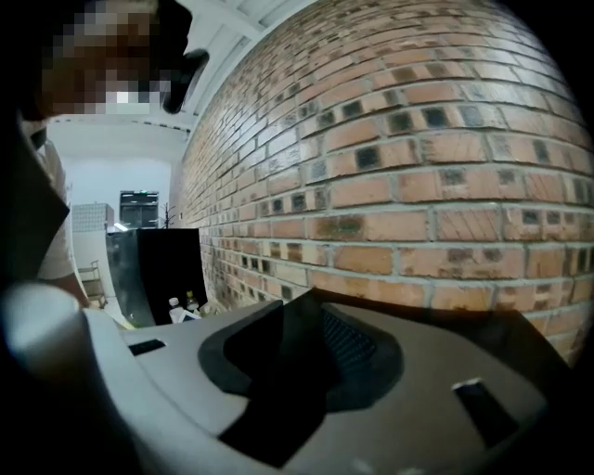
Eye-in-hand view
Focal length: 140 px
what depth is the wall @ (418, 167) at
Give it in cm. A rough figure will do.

17 cm

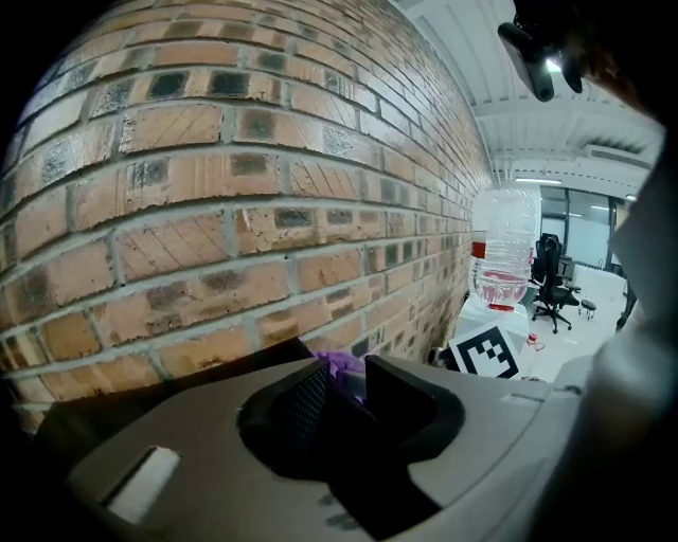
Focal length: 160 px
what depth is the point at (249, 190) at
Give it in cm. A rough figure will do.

14 cm

